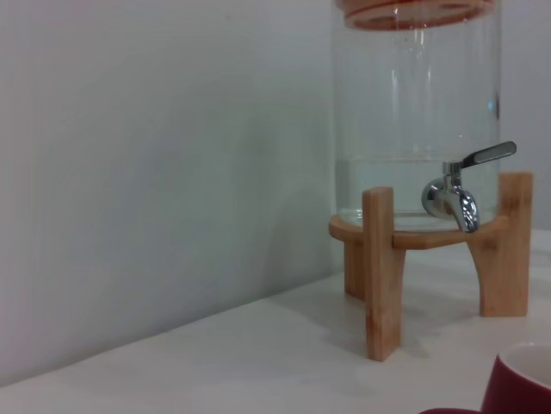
At what distance from the camera does the faucet at (456, 185) appear?
The camera is separated from the faucet at (456, 185) by 15.8 inches.

How far off is the spot at (188, 110) from whoever took this picture?
From the lens, the spot at (188, 110) is about 19.9 inches away.

Ranking the spot at (71, 202) and the spot at (213, 265) by distance from the camera, which comes out farther?
Of the two, the spot at (71, 202) and the spot at (213, 265), the farther is the spot at (213, 265).

